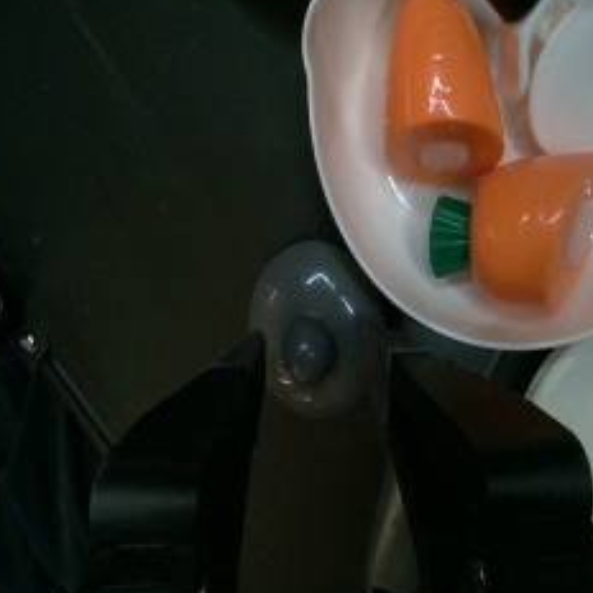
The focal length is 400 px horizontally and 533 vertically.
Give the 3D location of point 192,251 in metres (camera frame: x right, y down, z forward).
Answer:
(-0.045, -0.014, 0.174)

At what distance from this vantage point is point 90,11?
0.544ft

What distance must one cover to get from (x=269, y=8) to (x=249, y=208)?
56 mm

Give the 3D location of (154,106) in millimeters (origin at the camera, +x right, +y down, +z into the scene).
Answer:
(-59, -59, 166)

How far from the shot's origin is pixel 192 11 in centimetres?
15.5

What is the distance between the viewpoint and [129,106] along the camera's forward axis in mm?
169

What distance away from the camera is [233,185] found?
0.535 feet

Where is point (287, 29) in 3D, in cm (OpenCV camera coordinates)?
(-0.3, -7.3, 14.7)

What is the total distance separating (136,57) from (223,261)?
72mm

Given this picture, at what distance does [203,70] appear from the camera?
158 millimetres

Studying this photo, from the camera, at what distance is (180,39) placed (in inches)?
6.21

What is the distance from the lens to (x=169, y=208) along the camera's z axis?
0.566ft

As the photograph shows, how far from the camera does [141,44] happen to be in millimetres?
162

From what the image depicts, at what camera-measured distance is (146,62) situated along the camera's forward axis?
6.42 inches
